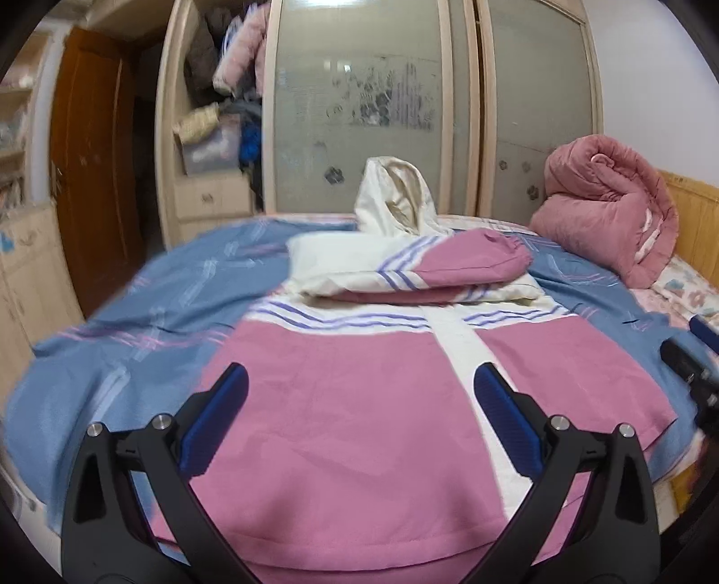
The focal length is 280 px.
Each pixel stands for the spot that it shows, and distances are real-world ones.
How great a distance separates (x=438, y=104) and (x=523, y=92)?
0.490 meters

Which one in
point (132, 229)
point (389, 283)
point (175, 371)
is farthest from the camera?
point (132, 229)

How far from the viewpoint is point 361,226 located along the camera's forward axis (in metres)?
0.639

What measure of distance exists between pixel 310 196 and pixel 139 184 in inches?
74.21

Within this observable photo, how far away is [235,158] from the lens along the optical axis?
1103mm

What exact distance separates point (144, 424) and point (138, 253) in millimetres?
2306

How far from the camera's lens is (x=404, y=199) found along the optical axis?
728mm

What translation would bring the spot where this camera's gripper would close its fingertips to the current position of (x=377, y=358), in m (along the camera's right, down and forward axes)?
(0.019, 0.043, 0.157)

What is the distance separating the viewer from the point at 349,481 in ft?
0.509

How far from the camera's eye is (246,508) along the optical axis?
12.0 cm

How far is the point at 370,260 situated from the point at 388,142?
87.3 centimetres

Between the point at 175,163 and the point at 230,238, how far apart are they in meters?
0.848

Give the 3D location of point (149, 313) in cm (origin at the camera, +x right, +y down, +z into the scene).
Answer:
(-31.1, 4.2, 32.0)

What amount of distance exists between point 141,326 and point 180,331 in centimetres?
7.8

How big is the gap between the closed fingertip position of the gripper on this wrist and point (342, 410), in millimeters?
111

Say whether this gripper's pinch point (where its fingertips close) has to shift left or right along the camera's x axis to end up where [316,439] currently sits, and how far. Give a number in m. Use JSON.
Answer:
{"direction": "left", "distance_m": 0.033}

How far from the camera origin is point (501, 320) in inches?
14.61

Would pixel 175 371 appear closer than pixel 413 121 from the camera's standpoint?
Yes

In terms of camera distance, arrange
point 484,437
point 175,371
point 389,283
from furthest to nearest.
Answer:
point 389,283 > point 175,371 > point 484,437

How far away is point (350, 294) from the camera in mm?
410

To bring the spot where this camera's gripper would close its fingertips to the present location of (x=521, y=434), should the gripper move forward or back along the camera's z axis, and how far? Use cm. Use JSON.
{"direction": "back", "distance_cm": 6.3}

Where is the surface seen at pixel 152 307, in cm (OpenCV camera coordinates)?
(-36.8, 3.9, 38.8)

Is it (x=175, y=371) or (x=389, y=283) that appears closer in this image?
(x=175, y=371)

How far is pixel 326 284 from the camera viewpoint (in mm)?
390

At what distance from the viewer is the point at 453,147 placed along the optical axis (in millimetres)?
1095

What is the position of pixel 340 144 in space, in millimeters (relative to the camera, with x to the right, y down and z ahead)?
(-84, -595, 1059)

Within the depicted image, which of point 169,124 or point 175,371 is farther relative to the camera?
point 169,124
